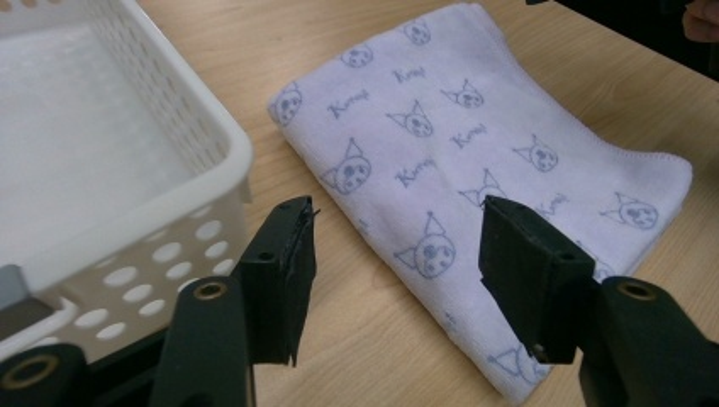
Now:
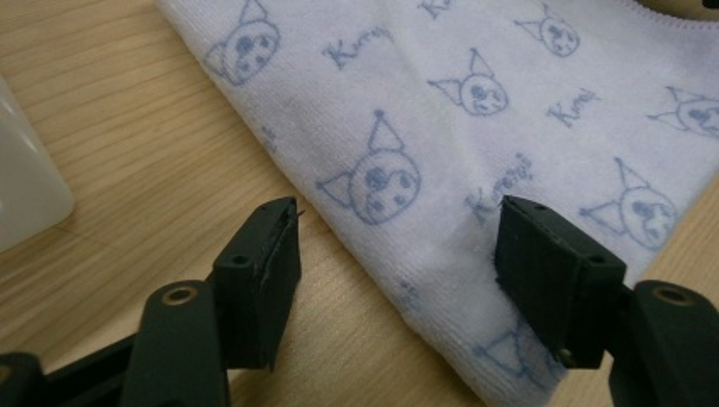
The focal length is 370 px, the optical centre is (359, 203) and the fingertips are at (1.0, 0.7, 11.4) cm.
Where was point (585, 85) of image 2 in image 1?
[560, 191]
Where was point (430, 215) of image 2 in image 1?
[462, 272]
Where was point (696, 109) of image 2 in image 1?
[632, 209]
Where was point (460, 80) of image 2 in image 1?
[477, 190]
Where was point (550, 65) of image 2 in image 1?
[536, 178]
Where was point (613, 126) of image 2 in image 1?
[576, 219]
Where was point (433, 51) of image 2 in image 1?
[460, 171]
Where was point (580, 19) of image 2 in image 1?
[559, 145]
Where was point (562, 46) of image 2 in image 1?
[545, 164]
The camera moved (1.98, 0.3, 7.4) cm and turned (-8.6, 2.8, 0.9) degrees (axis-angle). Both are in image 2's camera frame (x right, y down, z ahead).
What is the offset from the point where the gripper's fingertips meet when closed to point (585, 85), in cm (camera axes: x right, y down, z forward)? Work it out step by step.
In image 1: (560, 191)
Lens distortion: small
With the camera's turn undone = (560, 191) rotated by (8.6, -2.8, -0.9) degrees = (540, 133)
Disparity in y = 133 − 85 = 48 px
Pixels from centre = 133 − 203 = -70 px
Depth = (focal length × move down − pixels from centre × move ahead) / disparity = (370 × 0.3 − (-70) × 7.4) / 48 = (111 − (-518)) / 48 = 629 / 48 = 13.1 cm
Right of the camera = (x − centre x) × depth / focal length = (585 − 359) × 13.1 / 370 = 8.0 cm
Down from the camera = (y − centre y) × depth / focal length = (85 − 203) × 13.1 / 370 = -4.2 cm
From the fingertips = (right, down, depth) − fingertips = (8.0, -4.2, 13.1) − (1.0, 0.7, 11.4) = (7.0, -4.9, 1.7) cm
Would the fingertips close on that exact spot? no
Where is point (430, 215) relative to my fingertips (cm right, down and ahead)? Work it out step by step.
In image 1: (462, 272)
Lens distortion: small
With the camera's turn undone = (462, 272) rotated by (8.6, -2.8, -0.9) degrees = (442, 214)
Disparity in x = 442 − 430 = 12 px
Pixels from centre = 442 − 359 = 83 px
Depth = (focal length × move right − pixels from centre × move ahead) / disparity = (370 × 1.98 − 83 × 7.4) / 12 = (732.6 − 614.2) / 12 = 118.4 / 12 = 9.9 cm
Right of the camera = (x − centre x) × depth / focal length = (430 − 359) × 9.9 / 370 = 1.9 cm
Down from the camera = (y − centre y) × depth / focal length = (215 − 203) × 9.9 / 370 = 0.3 cm
From the fingertips = (right, down, depth) − fingertips = (1.9, 0.3, 9.9) − (1.0, 0.7, 11.4) = (0.9, -0.4, -1.5) cm
Would the fingertips close on that exact spot? yes
